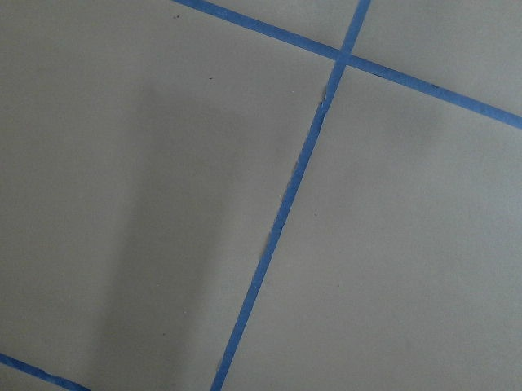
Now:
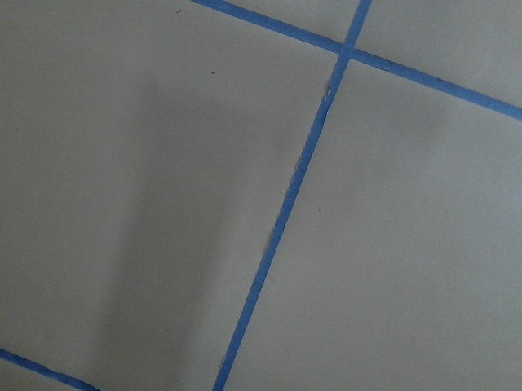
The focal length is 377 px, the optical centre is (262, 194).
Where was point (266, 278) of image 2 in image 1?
[262, 282]
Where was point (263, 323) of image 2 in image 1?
[260, 327]
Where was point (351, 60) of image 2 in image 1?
[347, 67]
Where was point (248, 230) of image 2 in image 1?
[245, 234]
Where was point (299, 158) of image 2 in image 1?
[296, 163]
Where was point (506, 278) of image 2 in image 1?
[499, 282]
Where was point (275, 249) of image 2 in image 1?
[271, 253]
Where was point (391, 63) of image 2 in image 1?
[387, 70]
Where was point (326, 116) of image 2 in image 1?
[323, 121]
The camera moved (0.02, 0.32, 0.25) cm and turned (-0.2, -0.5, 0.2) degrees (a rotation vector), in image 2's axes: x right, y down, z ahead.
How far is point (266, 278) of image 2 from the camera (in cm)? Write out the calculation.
Same point in image 1: (262, 282)
Lens distortion: small
Corrected for the turn = (262, 282) rotated by (0.2, 0.5, -0.2) degrees = (266, 281)
Shift in y = 281 - 278 = 3 px, too small to triangulate
Depth ≈ 36.4 cm
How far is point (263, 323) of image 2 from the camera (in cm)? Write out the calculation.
Same point in image 1: (260, 327)
Lens distortion: small
Corrected for the turn = (260, 327) rotated by (0.2, 0.5, -0.2) degrees = (264, 326)
Shift in y = 326 - 323 = 3 px, too small to triangulate
Depth ≈ 36.7 cm
